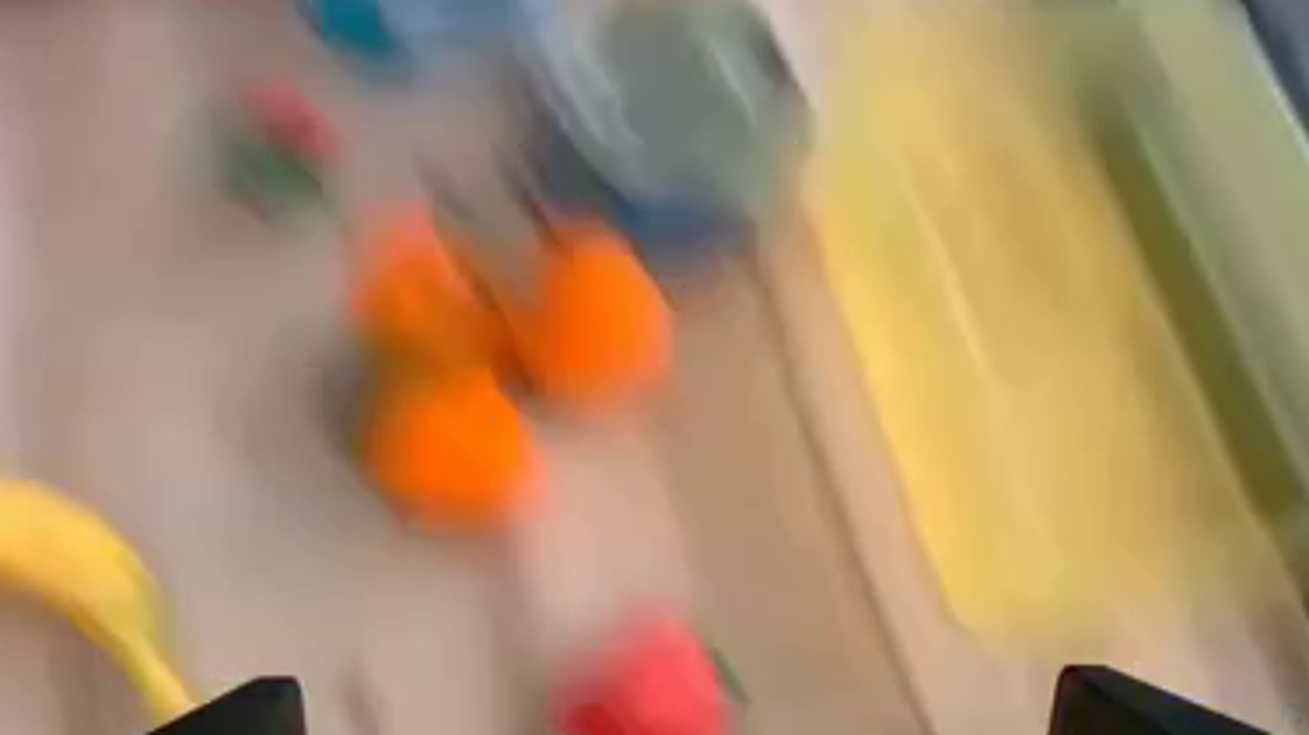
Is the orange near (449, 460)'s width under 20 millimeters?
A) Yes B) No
B) No
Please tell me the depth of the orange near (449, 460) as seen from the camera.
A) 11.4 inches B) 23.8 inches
A) 11.4 inches
